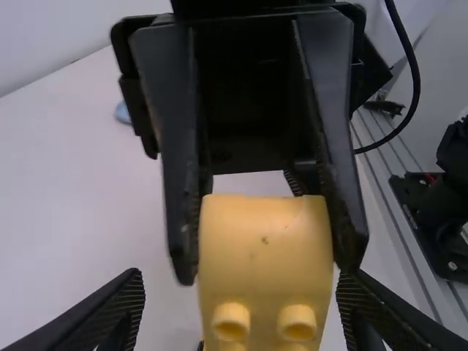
To line the tool tip up with the block at <265, 253>, do you move up or down in the image? Answer in a sentence.
Answer: Shift up.
the depth at the block at <265, 253>? Answer in a sentence.
Answer: I'd say 6.5 cm.
How far left or right should I steer the arm to line up with the block at <265, 253>? Tell me briefly.
Answer: 0.5 cm right, approximately.
